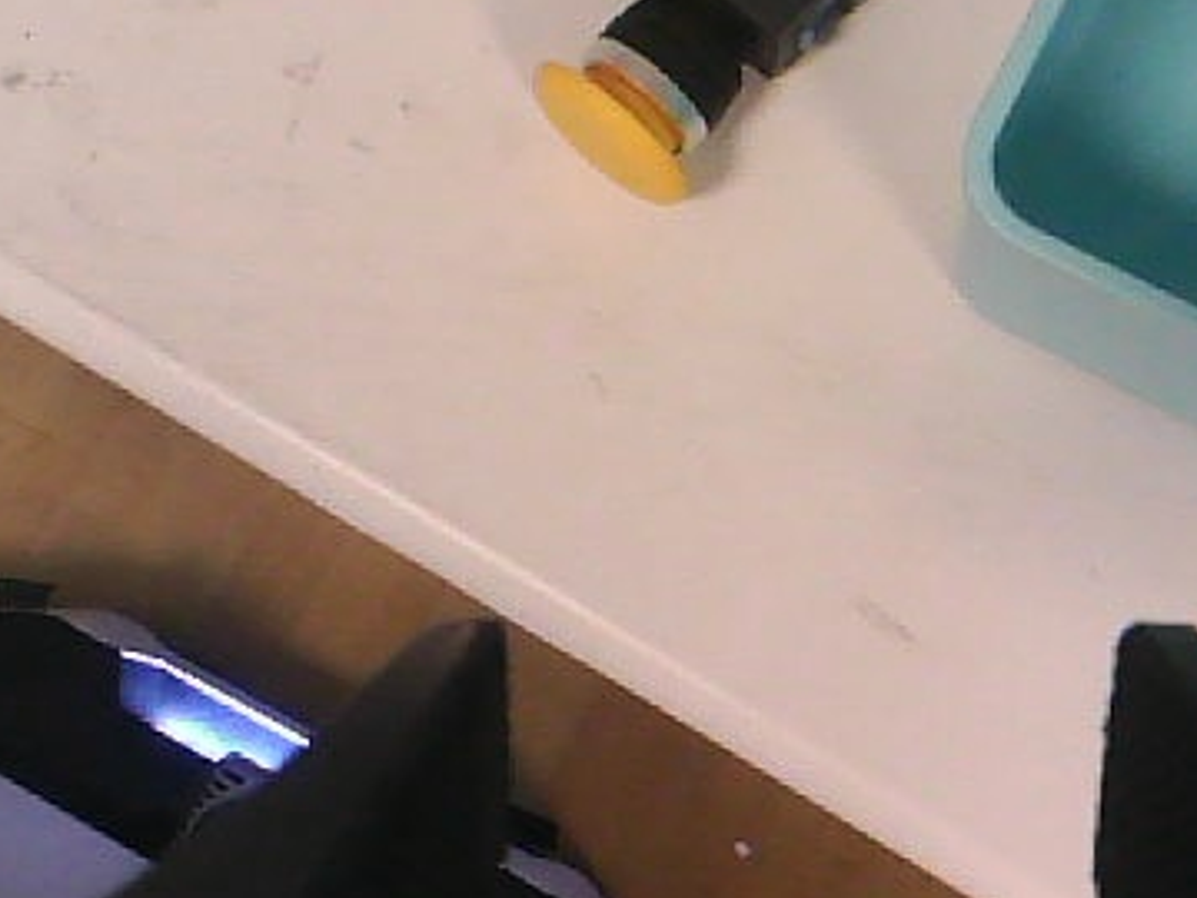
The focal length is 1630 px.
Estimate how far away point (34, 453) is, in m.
1.018
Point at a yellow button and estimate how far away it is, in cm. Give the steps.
Location: (610, 128)
Opposite edges: (542, 64), (686, 188)
Span in the image = sqrt((686 - 542)**2 + (188 - 64)**2) = 190 px
Physical span ~ 3.6 cm
Distance = focal length * physical span / span in the image = 1630 * 3.6 / 190 = 30.9 cm
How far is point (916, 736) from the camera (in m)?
0.327
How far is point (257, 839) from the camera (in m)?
0.082
